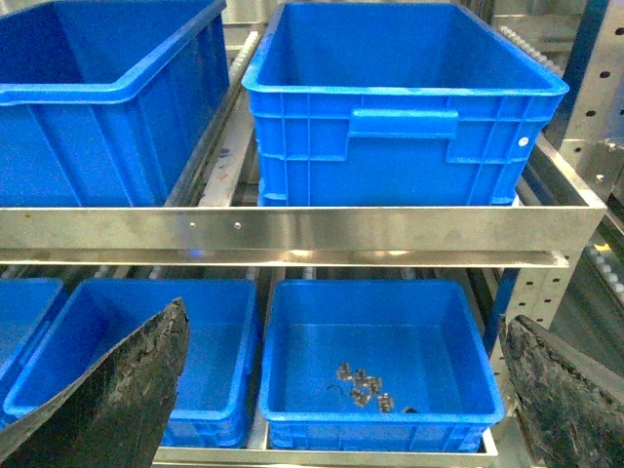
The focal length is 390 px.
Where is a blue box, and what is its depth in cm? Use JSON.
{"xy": [408, 331], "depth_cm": 89.5}
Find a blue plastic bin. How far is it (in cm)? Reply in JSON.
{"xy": [449, 141], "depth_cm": 41.8}
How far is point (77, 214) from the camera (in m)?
0.45
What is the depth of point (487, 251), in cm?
46.2
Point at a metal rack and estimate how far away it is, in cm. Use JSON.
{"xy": [536, 239], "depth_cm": 45.0}
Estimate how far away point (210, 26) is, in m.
0.69
